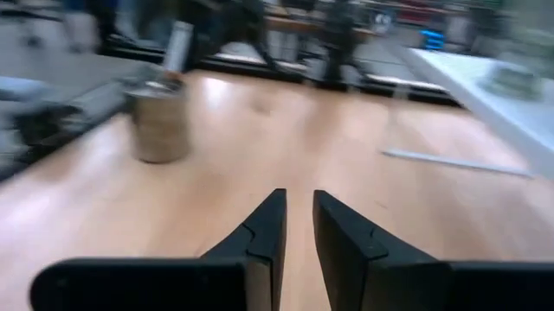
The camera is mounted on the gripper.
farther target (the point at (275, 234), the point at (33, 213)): the point at (33, 213)
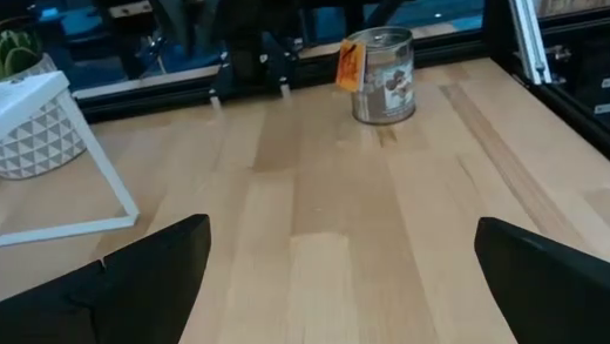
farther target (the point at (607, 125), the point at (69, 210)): the point at (69, 210)
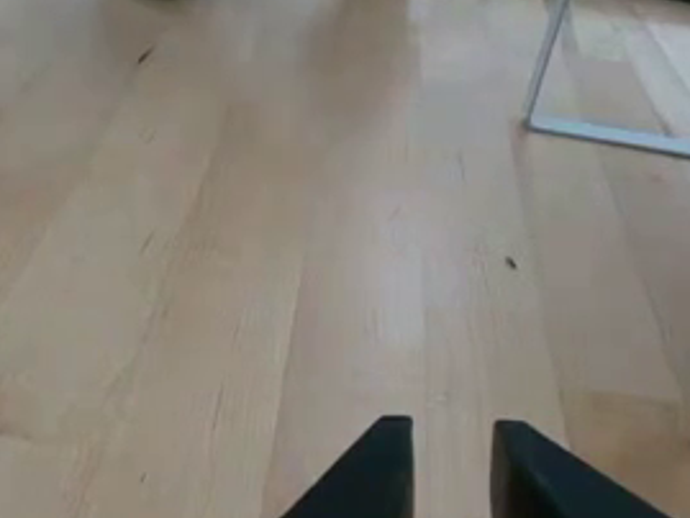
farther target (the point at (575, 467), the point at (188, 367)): the point at (188, 367)
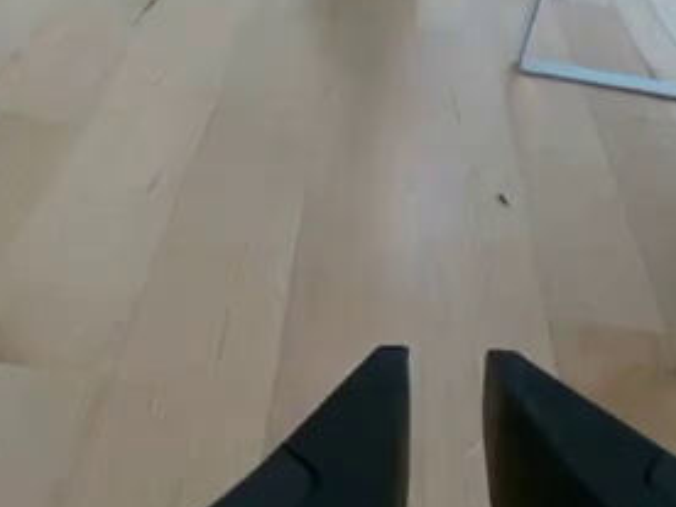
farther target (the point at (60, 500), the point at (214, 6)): the point at (214, 6)
